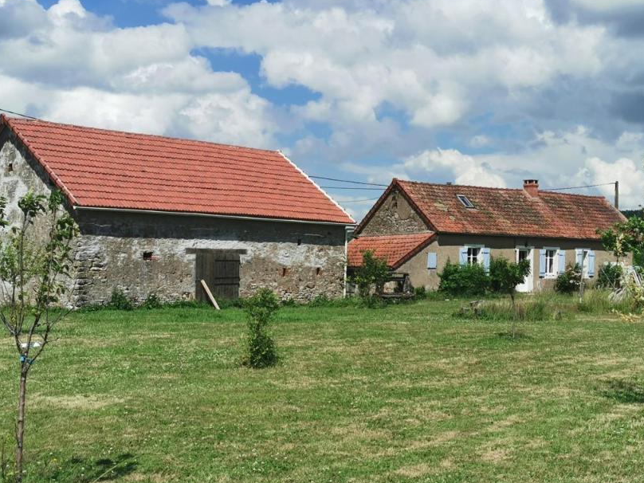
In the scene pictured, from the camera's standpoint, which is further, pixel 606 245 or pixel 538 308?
pixel 606 245

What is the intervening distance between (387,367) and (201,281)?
12866mm

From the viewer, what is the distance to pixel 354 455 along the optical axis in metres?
7.43

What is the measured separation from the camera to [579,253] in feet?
119

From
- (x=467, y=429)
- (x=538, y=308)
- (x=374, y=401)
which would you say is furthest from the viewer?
(x=538, y=308)

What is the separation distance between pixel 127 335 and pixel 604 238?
75.1 feet

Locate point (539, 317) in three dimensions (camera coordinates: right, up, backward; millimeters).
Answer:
(6525, -2289, -21329)

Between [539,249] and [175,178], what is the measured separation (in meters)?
18.8

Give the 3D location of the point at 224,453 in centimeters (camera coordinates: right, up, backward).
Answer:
(-100, -219, -754)

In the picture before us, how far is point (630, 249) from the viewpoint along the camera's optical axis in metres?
14.8

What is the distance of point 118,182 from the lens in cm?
2393

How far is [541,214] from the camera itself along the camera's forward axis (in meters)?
36.8

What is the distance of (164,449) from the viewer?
7685mm

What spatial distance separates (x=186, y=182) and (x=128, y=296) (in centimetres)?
470

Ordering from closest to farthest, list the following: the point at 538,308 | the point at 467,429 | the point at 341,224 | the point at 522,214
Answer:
the point at 467,429, the point at 538,308, the point at 341,224, the point at 522,214

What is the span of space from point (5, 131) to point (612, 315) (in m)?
21.3

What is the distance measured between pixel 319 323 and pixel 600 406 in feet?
37.0

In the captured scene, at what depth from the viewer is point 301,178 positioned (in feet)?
96.4

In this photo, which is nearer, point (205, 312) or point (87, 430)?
point (87, 430)

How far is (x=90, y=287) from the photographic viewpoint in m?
22.4

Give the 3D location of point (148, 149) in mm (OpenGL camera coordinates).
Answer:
(-6194, 3299, -26536)

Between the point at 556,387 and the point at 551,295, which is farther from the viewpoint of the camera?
the point at 551,295

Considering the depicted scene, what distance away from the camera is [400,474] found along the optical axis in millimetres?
6806
